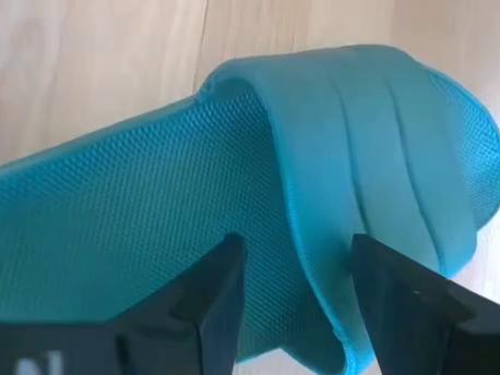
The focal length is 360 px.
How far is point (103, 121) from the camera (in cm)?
13.0
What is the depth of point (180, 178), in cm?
11.9
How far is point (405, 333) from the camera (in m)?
0.075
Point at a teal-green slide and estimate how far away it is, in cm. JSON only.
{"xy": [330, 143], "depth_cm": 11.2}
